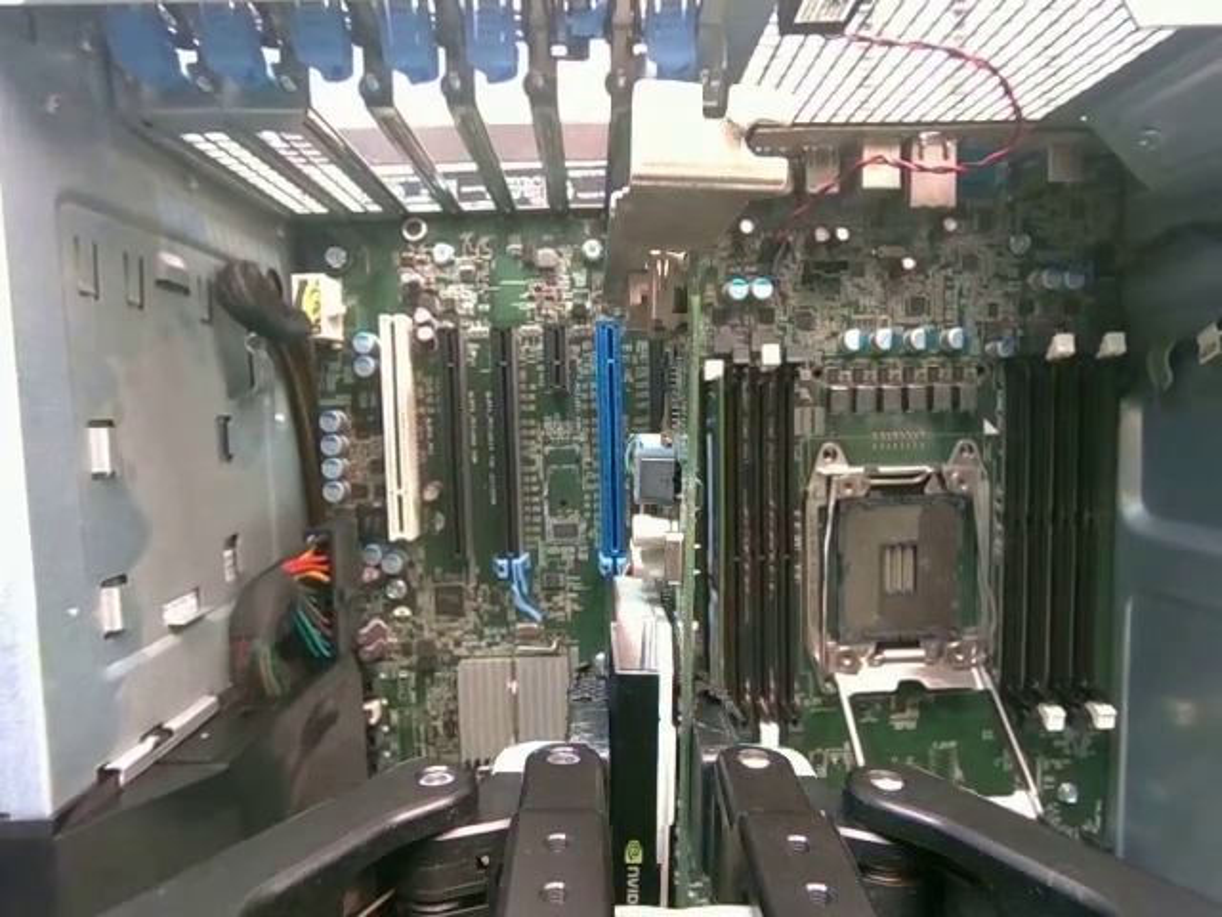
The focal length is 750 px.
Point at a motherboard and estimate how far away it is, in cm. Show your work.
Location: (867, 386)
Opposite edges: (329, 501), (1114, 492)
Size in the image = sqrt((1114 - 329)^2 + (501 - 492)^2) = 785 px
True size ≈ 31.8 cm
Depth = focal length * true size / size in the image = 750 * 31.8 / 785 = 30.4 cm
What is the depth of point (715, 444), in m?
0.282
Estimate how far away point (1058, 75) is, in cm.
22.2
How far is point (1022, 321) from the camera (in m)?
0.301
